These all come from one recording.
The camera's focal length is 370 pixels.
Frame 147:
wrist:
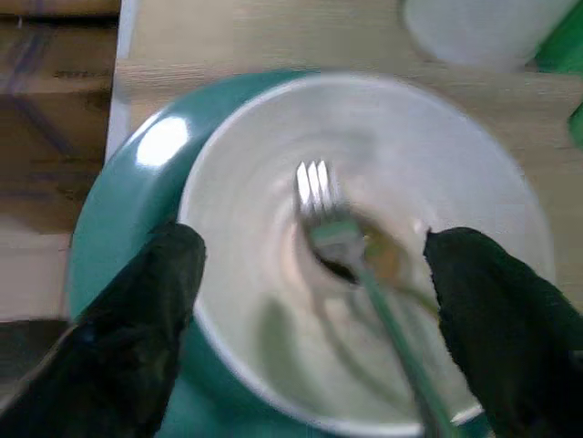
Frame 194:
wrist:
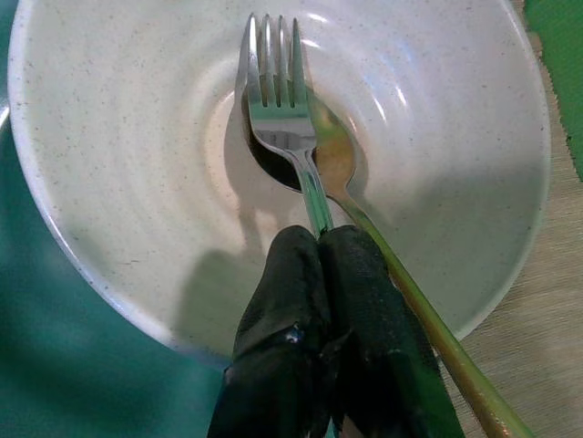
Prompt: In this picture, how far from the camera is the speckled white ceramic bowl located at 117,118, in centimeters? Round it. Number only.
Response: 12

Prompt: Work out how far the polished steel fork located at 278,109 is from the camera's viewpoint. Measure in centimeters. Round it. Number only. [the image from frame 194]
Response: 15

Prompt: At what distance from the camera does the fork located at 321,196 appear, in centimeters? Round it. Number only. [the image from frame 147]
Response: 19

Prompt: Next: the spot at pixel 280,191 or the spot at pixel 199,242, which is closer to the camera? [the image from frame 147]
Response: spot at pixel 199,242

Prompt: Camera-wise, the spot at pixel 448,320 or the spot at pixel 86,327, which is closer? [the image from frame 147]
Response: spot at pixel 86,327

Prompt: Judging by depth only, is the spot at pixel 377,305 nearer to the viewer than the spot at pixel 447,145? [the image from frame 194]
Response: yes

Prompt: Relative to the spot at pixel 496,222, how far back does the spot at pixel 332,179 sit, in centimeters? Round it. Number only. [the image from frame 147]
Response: 4

